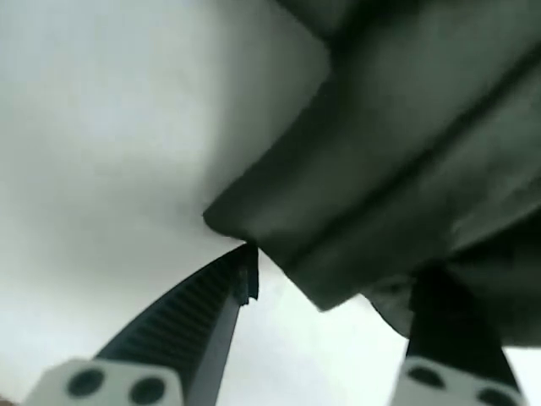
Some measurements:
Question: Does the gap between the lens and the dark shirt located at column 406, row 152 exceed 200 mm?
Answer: Nope.

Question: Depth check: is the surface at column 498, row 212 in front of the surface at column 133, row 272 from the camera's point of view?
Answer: Yep.

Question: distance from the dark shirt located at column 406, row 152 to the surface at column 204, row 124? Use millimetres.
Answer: 53

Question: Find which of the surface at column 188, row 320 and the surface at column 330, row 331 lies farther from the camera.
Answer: surface at column 330, row 331

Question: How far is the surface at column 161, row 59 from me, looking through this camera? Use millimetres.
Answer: 97

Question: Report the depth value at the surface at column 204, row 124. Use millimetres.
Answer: 106

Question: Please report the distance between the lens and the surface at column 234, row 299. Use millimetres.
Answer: 114

